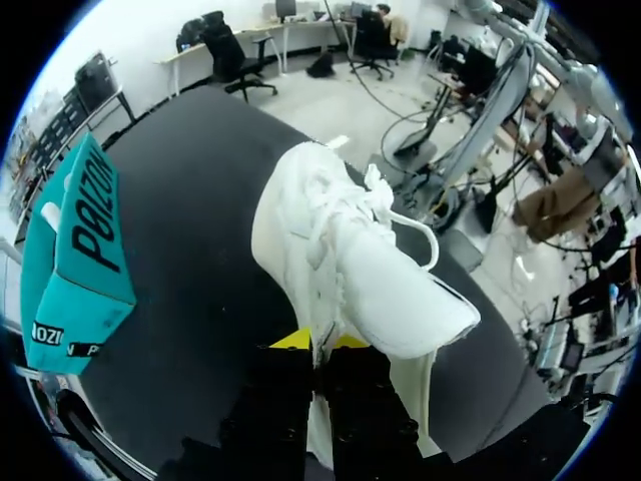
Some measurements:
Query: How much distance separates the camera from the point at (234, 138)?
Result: 35.3 centimeters
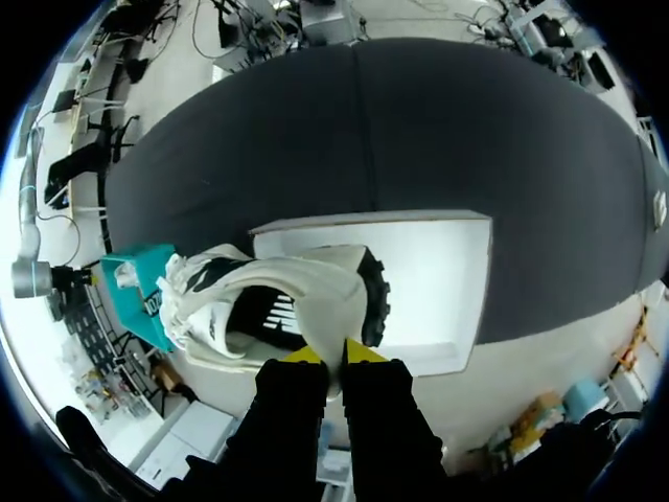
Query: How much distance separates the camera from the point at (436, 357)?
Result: 34.6 centimeters
